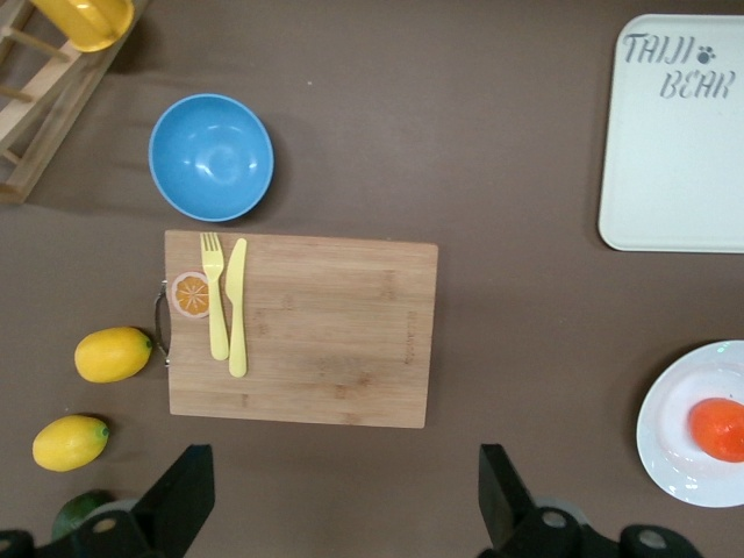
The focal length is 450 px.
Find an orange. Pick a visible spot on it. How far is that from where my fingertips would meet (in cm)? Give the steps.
Where the fingertips would meet: pixel (347, 454), depth ≈ 16.4 cm
Orange: pixel (719, 428), depth ≈ 54.1 cm
Ahead = object depth - fingertip depth = 54.1 - 16.4 = 37.7 cm
Right of the fingertips ≈ 42.6 cm
Down from the fingertips ≈ 11.3 cm
Distance = √(ahead² + right² + down²) = √(37.7² + 42.6² + 11.3²) = 58.0 cm
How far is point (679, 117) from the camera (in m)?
0.526
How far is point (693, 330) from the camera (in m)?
0.570
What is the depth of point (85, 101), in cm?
51.9
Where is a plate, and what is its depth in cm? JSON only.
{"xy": [667, 449], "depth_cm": 59.0}
